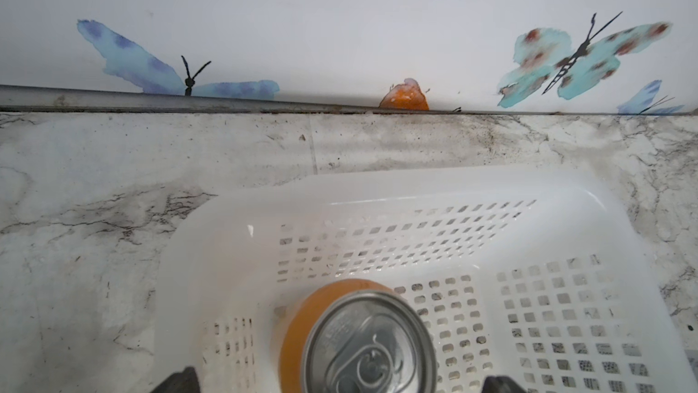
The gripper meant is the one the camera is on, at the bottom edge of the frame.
[request] Check the distance from my fingertips to the white basket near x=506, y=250. (in cm) A rough figure will do.
[reply] Approx. 19 centimeters
[request] Check the distance from my fingertips to the orange can. (in cm) A rough figure will do.
[reply] Approx. 2 centimeters
